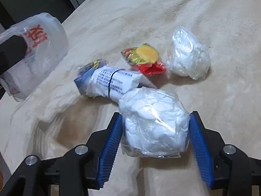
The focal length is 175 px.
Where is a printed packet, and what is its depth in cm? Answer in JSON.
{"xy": [110, 81], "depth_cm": 19.2}
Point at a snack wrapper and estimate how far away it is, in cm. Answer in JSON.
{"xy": [143, 59], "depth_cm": 19.8}
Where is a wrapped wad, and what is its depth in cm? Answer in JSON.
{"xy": [154, 123], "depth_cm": 10.5}
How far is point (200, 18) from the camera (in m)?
0.249
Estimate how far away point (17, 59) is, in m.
0.095
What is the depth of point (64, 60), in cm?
33.9
